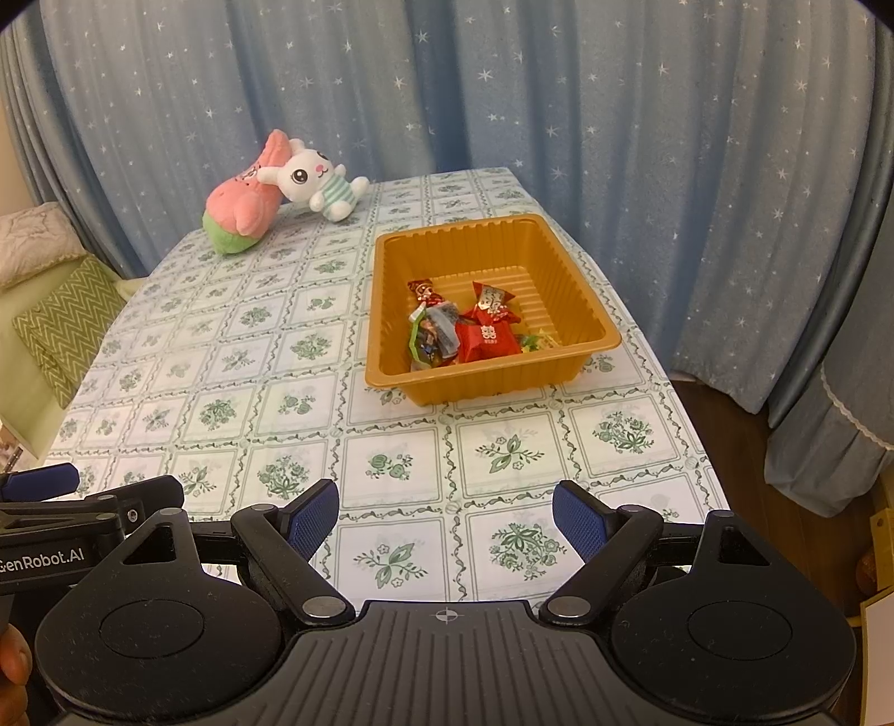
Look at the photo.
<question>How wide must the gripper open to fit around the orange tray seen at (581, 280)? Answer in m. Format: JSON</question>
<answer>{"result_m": 0.216}</answer>
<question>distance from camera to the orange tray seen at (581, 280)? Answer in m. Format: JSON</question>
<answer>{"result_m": 0.391}</answer>
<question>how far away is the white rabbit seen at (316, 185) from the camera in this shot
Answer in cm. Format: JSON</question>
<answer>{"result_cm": 65.6}</answer>
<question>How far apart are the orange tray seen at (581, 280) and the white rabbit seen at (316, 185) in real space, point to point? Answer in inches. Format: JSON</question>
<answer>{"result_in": 20.3}</answer>
